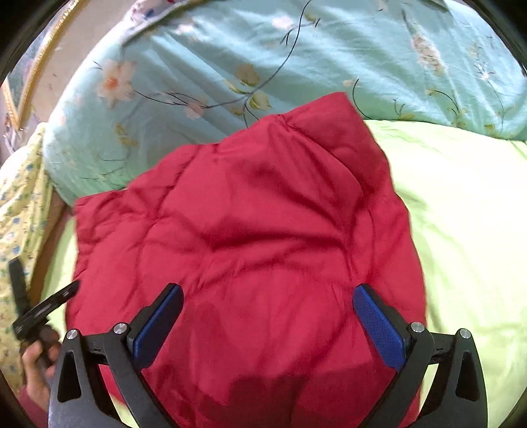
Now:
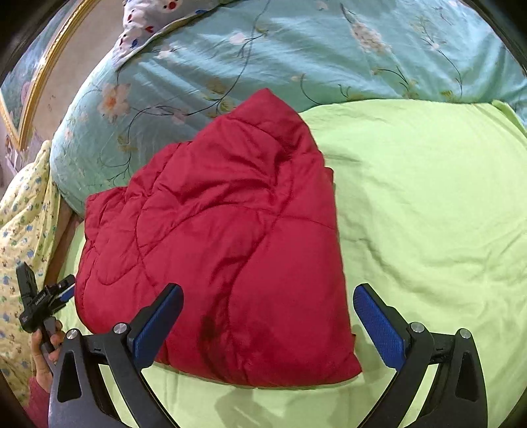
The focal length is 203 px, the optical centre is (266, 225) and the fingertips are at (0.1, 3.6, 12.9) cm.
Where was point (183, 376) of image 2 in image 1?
out of view
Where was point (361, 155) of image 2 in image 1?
[420, 193]
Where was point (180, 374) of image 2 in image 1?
out of view
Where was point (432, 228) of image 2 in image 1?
[487, 295]
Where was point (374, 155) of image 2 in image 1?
[434, 196]
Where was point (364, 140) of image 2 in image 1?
[421, 174]
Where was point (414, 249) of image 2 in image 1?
[469, 317]
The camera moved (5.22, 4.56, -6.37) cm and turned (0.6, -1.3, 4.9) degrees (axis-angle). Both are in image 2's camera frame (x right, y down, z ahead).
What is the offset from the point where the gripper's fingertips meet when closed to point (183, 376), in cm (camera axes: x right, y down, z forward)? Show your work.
Match in image 1: out of view, so can't triangulate
Estimated depth ≈ 15.0 cm
Right of the camera ≈ -8.3 cm
Down from the camera ≈ 15.1 cm
Offset = (right, down, depth) - fingertips = (-8.3, 15.1, 15.0) - (0.1, 3.6, 12.9) = (-8.4, 11.5, 2.1) cm
Between the fingers? no
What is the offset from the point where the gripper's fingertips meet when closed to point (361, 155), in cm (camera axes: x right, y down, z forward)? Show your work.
Match in image 1: (420, 193)
Lens distortion: too large to triangulate
Estimated depth ≈ 24.0 cm
Right of the camera ≈ 12.6 cm
Down from the camera ≈ -9.5 cm
Offset = (right, down, depth) - fingertips = (12.6, -9.5, 24.0) - (0.1, 3.6, 12.9) = (12.5, -13.1, 11.1) cm
Between the fingers? no
